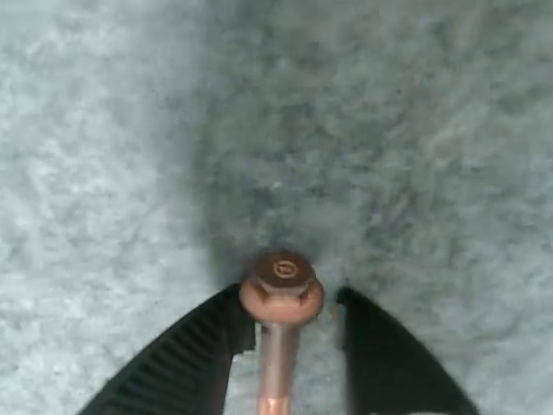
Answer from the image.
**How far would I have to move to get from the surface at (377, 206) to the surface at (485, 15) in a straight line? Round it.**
Approx. 4 centimetres.

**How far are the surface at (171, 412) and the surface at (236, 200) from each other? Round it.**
Approx. 5 centimetres.

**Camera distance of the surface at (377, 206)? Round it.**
Approx. 11 centimetres.

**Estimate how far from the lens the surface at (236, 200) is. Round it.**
Approx. 10 centimetres.

